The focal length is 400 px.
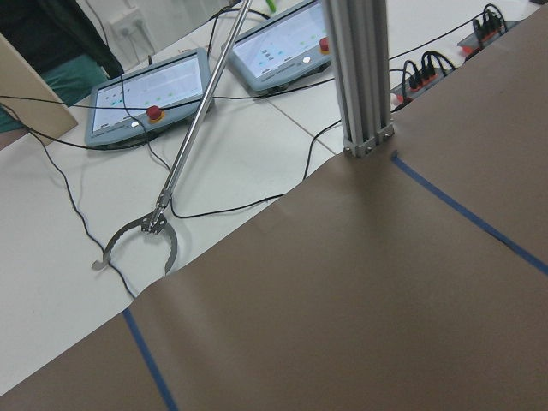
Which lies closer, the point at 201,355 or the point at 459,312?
the point at 459,312

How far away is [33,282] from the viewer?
71.8cm

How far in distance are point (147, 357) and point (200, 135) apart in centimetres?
49.6

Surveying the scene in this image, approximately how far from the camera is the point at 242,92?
2.886 ft

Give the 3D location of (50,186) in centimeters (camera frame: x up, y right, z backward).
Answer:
(4.7, -48.7, -86.6)

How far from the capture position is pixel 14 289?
28.37 inches

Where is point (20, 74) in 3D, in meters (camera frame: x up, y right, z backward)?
(0.280, -0.536, -0.835)

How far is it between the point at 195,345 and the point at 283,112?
51.2cm

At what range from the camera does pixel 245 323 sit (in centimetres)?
45.3

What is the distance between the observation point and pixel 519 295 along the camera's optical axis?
1.308 ft

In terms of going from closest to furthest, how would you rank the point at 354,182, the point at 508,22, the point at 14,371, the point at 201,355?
the point at 201,355
the point at 354,182
the point at 14,371
the point at 508,22

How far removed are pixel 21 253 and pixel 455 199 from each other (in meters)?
0.770

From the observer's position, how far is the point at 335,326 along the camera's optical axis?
427 mm

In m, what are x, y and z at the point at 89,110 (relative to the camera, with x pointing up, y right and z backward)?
(0.235, -0.444, -0.955)

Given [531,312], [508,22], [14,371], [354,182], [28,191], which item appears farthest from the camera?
[28,191]

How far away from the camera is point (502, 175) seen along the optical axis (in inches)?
18.88

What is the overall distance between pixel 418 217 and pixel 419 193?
3.7 centimetres

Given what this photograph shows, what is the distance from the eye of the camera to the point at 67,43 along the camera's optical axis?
43.43 inches

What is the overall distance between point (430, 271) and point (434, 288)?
2.0 centimetres

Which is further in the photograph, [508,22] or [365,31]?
[508,22]

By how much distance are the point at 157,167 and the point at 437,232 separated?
1.859 ft

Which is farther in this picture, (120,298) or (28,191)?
(28,191)

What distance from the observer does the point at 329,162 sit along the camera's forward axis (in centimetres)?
55.8
